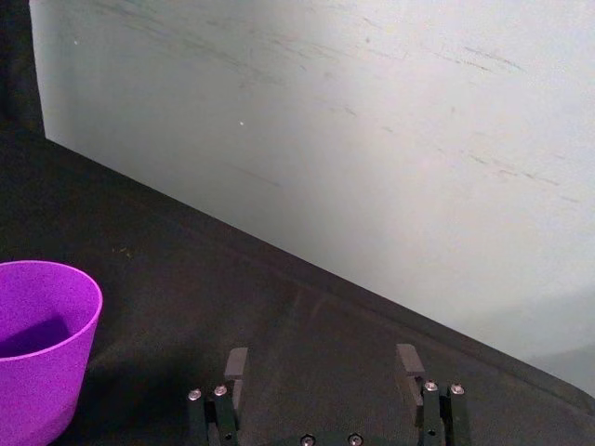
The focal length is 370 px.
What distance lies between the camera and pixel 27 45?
2.251 feet

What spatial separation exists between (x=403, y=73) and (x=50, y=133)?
819 millimetres

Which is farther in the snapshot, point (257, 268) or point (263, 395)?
point (257, 268)

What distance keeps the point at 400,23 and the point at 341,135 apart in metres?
0.20

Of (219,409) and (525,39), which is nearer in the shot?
(219,409)

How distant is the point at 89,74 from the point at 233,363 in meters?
0.85

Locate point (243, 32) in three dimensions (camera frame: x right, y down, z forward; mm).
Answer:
(-96, -339, 646)

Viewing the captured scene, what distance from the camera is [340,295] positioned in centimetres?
37.8

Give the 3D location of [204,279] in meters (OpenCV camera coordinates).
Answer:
(-0.086, 0.052, 0.343)

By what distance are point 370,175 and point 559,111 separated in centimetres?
29.7

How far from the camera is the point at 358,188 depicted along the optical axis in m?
0.68

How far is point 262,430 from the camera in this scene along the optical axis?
0.24 metres

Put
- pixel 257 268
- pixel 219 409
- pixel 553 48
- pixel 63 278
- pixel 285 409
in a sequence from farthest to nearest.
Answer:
pixel 553 48 → pixel 257 268 → pixel 285 409 → pixel 63 278 → pixel 219 409

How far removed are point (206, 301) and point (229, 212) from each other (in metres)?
0.49

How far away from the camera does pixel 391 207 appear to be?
26.59 inches

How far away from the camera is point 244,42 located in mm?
651

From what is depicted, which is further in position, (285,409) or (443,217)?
(443,217)

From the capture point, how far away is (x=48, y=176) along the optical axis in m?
0.41

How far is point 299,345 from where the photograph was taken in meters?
0.31

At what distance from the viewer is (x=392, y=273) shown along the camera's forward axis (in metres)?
0.72

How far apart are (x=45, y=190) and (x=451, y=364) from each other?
1.467ft

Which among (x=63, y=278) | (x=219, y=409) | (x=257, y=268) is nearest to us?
(x=219, y=409)

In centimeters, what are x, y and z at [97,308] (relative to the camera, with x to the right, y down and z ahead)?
(-9.2, 3.9, 16.8)
